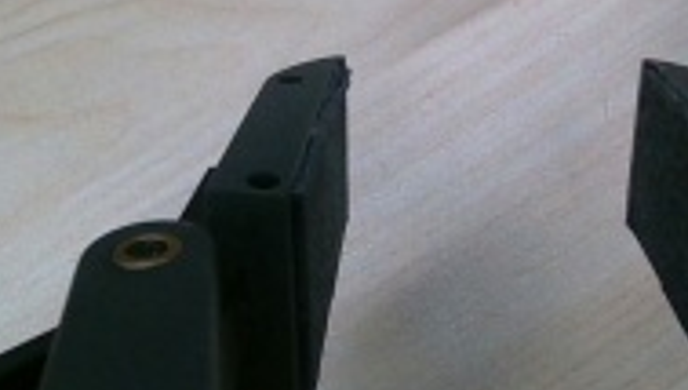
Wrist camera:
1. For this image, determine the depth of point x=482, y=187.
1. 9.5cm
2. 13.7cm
2
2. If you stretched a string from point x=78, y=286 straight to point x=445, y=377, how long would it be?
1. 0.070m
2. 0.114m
1
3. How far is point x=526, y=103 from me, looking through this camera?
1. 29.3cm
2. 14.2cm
2
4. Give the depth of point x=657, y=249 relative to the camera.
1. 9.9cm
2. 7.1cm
1
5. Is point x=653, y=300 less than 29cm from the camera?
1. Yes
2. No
1
